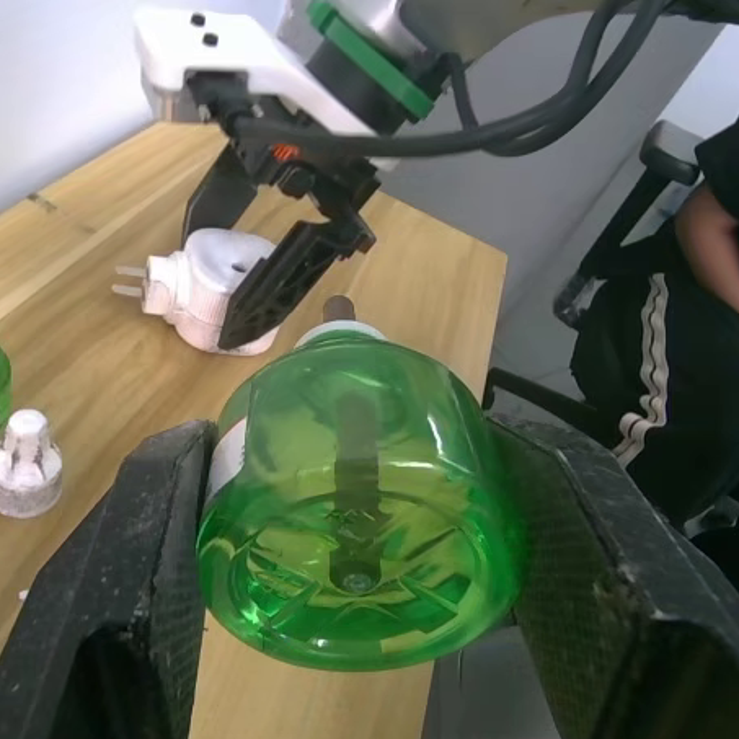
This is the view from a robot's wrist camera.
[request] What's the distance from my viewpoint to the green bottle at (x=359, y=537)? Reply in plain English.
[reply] About 3 inches from the camera.
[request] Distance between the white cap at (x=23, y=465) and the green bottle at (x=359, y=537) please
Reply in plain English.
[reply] Just about 8 inches.
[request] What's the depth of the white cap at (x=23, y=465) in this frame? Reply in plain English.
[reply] About 9 inches from the camera.
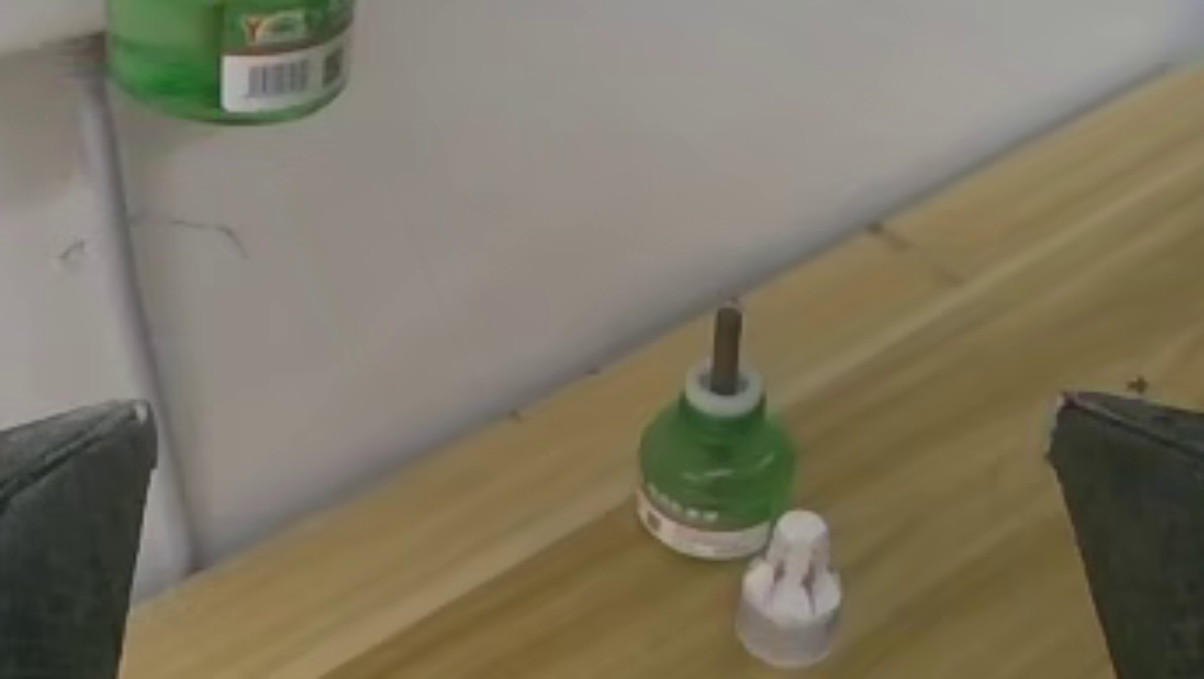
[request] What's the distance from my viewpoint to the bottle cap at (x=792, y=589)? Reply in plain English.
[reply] About 15 inches from the camera.
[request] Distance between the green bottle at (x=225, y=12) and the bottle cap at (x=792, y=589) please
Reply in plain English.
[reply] Just about 9 inches.
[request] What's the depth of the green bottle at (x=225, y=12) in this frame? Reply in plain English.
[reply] About 9 inches from the camera.
